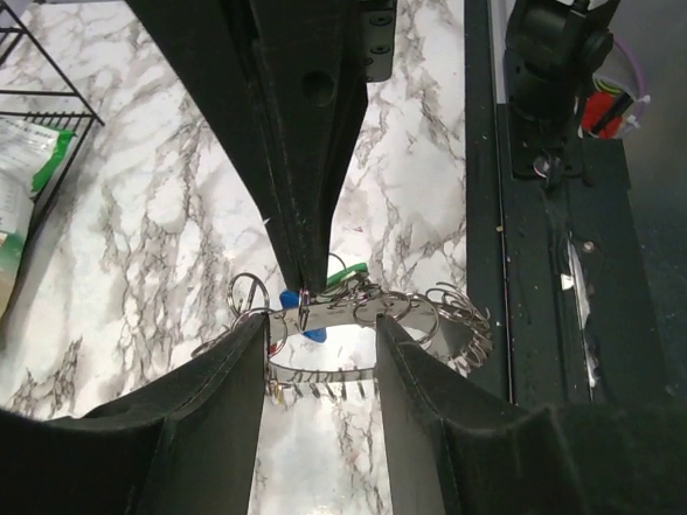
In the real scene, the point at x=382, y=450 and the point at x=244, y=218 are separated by twenty-eight centimetres, point to point.
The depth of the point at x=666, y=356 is thirty-eight centimetres.
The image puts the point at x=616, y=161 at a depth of forty-eight centimetres.
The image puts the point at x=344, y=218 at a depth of forty-nine centimetres.
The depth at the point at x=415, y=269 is forty-five centimetres.
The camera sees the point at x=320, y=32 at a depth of ten centimetres.
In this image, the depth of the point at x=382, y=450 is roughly thirty-seven centimetres.
